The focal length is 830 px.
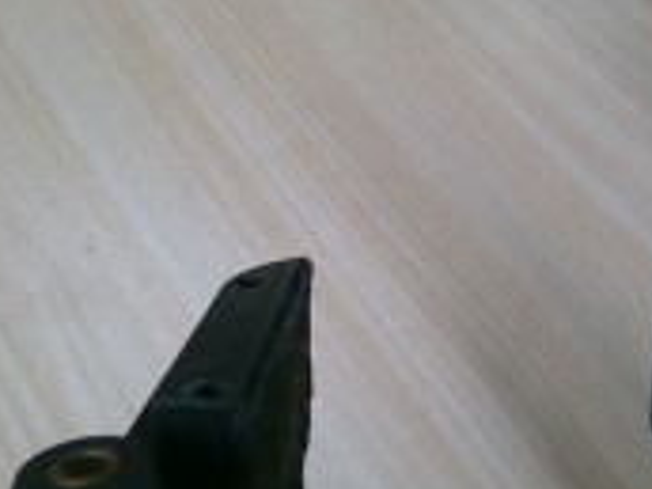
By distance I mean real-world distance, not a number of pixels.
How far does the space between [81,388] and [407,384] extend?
0.074 meters

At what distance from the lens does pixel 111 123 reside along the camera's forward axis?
20.2cm

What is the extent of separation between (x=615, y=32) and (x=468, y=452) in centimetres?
9.2

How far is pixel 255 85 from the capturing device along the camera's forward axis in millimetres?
192

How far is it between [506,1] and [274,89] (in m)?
0.055

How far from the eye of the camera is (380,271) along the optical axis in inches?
6.74

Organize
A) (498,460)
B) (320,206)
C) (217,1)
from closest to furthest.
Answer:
(498,460) → (320,206) → (217,1)

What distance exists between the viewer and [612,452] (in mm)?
148

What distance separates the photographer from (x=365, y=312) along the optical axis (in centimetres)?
17.0

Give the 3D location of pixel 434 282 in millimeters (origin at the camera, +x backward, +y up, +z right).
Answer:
(-167, -8, 22)

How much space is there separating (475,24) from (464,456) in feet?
0.302

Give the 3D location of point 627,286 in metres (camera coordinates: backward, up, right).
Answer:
(-0.155, -0.008, 0.059)

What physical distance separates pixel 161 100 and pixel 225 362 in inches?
5.14

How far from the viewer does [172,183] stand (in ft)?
0.630

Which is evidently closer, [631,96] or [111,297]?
[631,96]

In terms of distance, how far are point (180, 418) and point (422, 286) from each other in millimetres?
101

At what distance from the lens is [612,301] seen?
155 mm

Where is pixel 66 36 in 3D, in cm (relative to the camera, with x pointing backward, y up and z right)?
(-21.3, 5.2, -6.4)

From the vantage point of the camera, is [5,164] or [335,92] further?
[5,164]

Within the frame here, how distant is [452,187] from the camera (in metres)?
0.171

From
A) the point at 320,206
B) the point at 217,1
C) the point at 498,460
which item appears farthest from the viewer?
the point at 217,1

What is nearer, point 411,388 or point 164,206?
point 411,388

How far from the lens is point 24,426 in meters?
0.188
